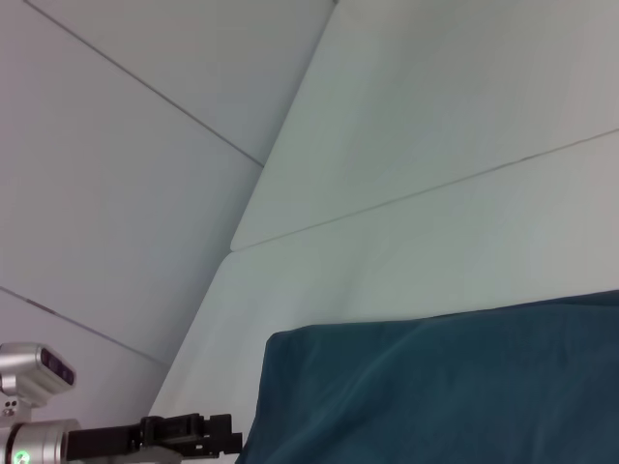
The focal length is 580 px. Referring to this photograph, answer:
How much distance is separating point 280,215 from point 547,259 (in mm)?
531

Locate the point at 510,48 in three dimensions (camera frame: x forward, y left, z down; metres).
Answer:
(0.611, -0.201, -0.193)

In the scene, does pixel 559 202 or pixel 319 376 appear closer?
pixel 559 202

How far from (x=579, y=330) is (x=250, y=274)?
1.894 ft

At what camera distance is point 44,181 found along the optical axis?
0.907 metres

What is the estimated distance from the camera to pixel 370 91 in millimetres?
855

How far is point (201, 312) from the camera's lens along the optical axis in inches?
38.04

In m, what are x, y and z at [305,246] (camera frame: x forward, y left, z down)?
(0.766, 0.014, 0.016)

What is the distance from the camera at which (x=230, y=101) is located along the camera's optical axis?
3.559 feet

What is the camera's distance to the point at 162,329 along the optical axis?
3.289 ft

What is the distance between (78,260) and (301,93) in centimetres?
50.9

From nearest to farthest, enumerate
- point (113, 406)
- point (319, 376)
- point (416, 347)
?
point (416, 347)
point (319, 376)
point (113, 406)

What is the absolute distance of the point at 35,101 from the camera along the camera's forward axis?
897mm

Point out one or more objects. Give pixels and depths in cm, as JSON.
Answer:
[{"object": "blue shirt", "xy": [435, 388], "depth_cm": 43.4}]

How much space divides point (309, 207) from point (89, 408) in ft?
1.597

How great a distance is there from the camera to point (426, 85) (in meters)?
0.721

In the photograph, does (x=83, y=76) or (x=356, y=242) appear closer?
(x=356, y=242)

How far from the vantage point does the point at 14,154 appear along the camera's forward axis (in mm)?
882
